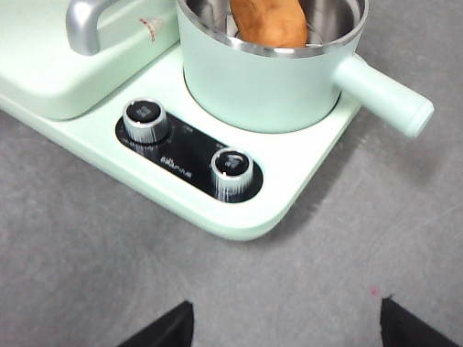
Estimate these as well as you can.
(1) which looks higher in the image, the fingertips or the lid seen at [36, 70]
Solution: The lid seen at [36, 70]
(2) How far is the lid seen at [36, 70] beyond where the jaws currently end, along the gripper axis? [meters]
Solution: 0.243 meters
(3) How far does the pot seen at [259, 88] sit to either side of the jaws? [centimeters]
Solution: 2.2 centimeters to the left
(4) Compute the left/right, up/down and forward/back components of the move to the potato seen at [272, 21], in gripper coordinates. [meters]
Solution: 0.012 meters to the left, 0.096 meters up, 0.259 meters forward
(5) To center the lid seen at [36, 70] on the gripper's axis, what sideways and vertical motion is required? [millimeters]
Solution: 198 millimeters to the left, 60 millimeters up
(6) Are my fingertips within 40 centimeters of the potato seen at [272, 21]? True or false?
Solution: True
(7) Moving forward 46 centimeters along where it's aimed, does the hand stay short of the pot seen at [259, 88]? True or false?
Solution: False
